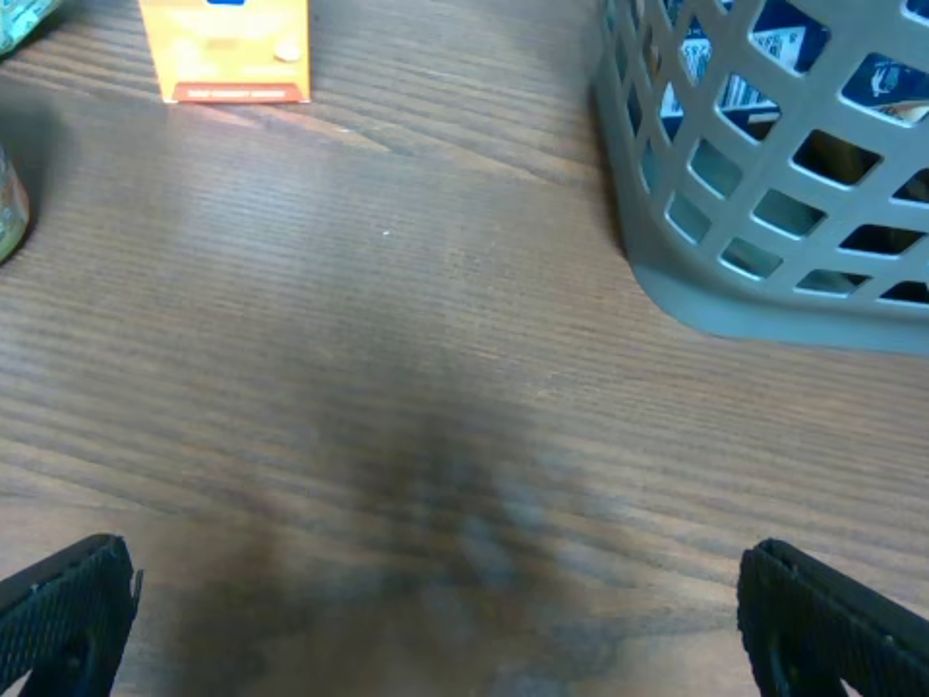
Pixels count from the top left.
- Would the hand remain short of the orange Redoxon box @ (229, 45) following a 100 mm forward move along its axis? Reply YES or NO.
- YES.
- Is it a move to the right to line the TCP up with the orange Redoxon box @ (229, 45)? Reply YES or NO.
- NO.
